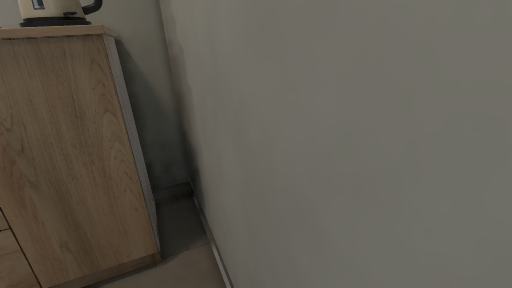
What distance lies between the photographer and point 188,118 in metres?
0.97

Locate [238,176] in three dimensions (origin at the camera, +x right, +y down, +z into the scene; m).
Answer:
(-0.032, 0.059, 0.477)

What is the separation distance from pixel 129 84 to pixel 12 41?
1.721 feet

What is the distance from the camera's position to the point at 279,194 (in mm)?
317

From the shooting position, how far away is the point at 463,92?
11.0 centimetres

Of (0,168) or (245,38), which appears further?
(0,168)

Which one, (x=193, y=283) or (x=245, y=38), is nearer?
(x=245, y=38)

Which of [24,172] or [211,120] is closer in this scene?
[211,120]

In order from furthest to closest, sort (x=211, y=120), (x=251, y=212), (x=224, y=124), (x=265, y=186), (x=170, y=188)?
1. (x=170, y=188)
2. (x=211, y=120)
3. (x=224, y=124)
4. (x=251, y=212)
5. (x=265, y=186)

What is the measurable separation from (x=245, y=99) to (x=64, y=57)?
22.57 inches

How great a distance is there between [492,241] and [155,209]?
1.36 metres

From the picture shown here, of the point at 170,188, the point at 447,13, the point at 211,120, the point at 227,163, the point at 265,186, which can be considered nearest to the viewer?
the point at 447,13

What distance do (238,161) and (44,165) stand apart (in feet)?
1.99

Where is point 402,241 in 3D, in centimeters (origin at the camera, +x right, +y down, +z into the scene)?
(8.8, 5.8, 15.7)

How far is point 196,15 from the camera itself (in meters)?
0.53

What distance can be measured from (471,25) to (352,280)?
0.630 ft

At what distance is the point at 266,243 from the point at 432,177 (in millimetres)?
314

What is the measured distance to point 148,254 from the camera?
3.061 feet

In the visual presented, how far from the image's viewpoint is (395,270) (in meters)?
0.17

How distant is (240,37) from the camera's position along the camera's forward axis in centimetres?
33.1

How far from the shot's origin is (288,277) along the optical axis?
0.35 metres

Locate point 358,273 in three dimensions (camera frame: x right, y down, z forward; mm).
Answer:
(80, 101, 203)

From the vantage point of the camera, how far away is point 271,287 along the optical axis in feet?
1.40
